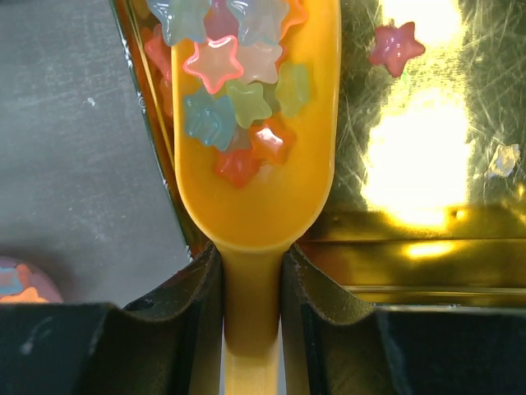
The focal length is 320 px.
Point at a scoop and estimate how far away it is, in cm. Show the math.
Pixel: (252, 222)
Endpoints: (182, 197), (326, 197)
Apparent size = 326 - 182 = 144 px
True size ≈ 5.3 cm
Depth = focal length · true size / apparent size = 320 · 5.3 / 144 = 11.8 cm
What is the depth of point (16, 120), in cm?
15.8
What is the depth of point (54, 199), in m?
0.17
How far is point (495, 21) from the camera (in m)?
0.13
